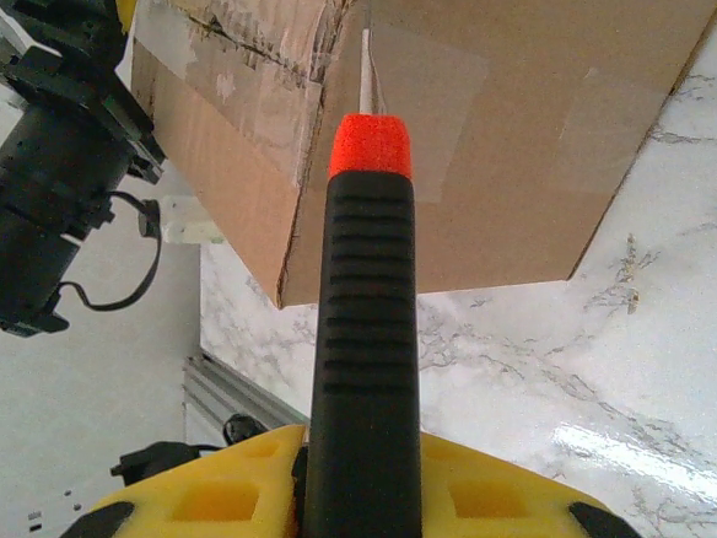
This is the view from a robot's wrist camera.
The spot at pixel (76, 27) sits 0.217 metres from the camera.
The spot at pixel (469, 28) has a depth from the camera of 0.132 metres.
The spot at pixel (243, 522) has a depth from the camera of 0.060 metres.
The z-distance from the camera to the spot at pixel (209, 382) is 0.669 metres.
As the crow flies, the spot at pixel (209, 382) to the spot at pixel (243, 522) is 0.651 metres.
